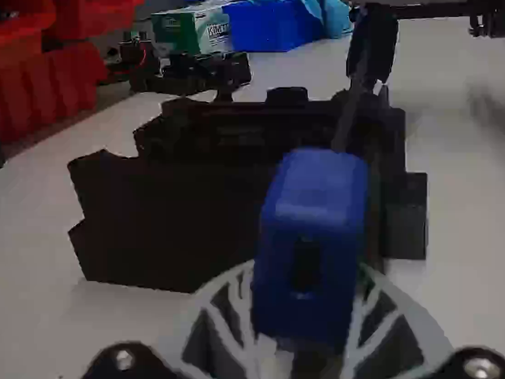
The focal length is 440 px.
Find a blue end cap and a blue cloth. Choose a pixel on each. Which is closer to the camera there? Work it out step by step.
Blue end cap: at (315, 204), depth ≈ 10.3 cm
Blue cloth: at (327, 8), depth ≈ 72.3 cm
Comparison: 10.3 < 72.3
Closer: blue end cap
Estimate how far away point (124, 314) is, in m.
0.174
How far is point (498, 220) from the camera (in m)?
0.210
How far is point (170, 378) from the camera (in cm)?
7.4
